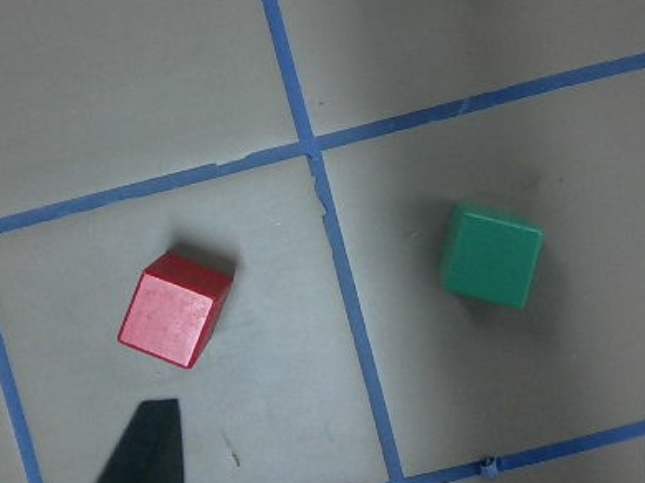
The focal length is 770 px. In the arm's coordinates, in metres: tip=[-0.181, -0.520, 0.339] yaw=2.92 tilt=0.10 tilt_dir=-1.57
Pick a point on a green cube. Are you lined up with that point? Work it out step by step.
Green cube: at (490, 248)
Spot straight below the gripper: (385, 214)
Gap right in the picture ~ 0.061 m
Gap up in the picture ~ -0.015 m
Picture right, in the arm's axes = (cos(yaw), sin(yaw)) = (cos(2.92), sin(2.92)) = (-0.976, 0.220)
Picture up, in the arm's axes = (-sin(yaw), cos(yaw)) = (-0.220, -0.976)
Move = gap right * picture right + gap up * picture up = 0.061 * (-0.976, 0.220) + (-0.015) * (-0.220, -0.976) = (-0.056, 0.028) m
New position = tip + move = (-0.181, -0.520) + (-0.056, 0.028) = (-0.237, -0.492) m
Distance to move = sqrt((-0.056)**2 + 0.028**2) = 0.063 m
Lined up (within 0.02 m)? 0.063 >= 0.02, so no
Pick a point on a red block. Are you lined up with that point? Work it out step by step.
Red block: at (177, 300)
Spot straight below the gripper: (385, 214)
Gap right in the picture ~ -0.125 m
Gap up in the picture ~ -0.043 m
Picture right, in the arm's axes = (cos(yaw), sin(yaw)) = (cos(2.92), sin(2.92)) = (-0.976, 0.220)
Picture up, in the arm's axes = (-sin(yaw), cos(yaw)) = (-0.220, -0.976)
Move = gap right * picture right + gap up * picture up = -0.125 * (-0.976, 0.220) + (-0.043) * (-0.220, -0.976) = (0.131, 0.014) m
New position = tip + move = (-0.181, -0.520) + (0.131, 0.014) = (-0.050, -0.506) m
Distance to move = sqrt(0.131**2 + 0.014**2) = 0.132 m
Lined up (within 0.02 m)? 0.132 >= 0.02, so no
